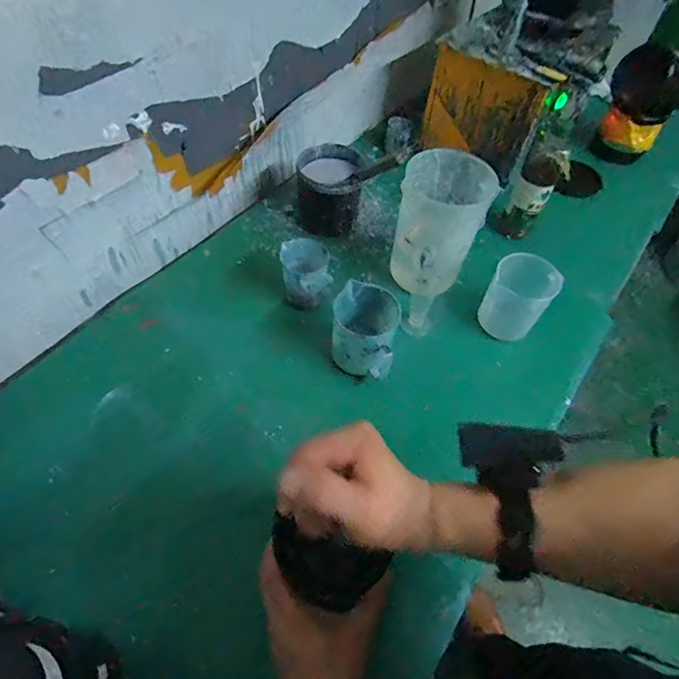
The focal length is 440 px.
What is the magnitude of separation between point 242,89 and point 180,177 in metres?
0.179

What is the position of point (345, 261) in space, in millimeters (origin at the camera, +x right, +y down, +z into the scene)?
(11, -143, 812)

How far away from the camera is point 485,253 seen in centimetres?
95.4

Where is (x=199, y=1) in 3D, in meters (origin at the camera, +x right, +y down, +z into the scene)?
(-0.188, -0.455, 0.599)

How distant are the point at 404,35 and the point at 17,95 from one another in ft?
2.710

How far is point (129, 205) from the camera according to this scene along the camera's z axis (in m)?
0.681

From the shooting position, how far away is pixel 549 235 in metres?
0.940

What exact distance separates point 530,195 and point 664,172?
458mm

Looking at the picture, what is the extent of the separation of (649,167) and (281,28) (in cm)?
86.3

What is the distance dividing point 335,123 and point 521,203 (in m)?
0.430

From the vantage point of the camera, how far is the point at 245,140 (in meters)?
0.799

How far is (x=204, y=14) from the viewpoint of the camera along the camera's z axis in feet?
2.011

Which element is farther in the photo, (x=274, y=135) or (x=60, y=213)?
(x=274, y=135)

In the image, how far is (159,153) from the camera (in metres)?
0.671

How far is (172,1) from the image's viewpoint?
1.869 ft

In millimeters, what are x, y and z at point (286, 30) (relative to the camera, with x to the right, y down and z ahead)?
(-88, -512, 738)

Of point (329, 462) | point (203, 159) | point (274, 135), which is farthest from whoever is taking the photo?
point (274, 135)

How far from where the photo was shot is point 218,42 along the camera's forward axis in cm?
65.3

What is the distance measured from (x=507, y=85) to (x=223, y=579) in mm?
952

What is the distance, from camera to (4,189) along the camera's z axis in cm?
53.0

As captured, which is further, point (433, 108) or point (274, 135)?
point (433, 108)

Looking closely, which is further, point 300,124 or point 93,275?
point 300,124

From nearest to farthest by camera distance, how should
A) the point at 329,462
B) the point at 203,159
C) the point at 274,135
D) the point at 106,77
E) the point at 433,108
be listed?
the point at 329,462 < the point at 106,77 < the point at 203,159 < the point at 274,135 < the point at 433,108
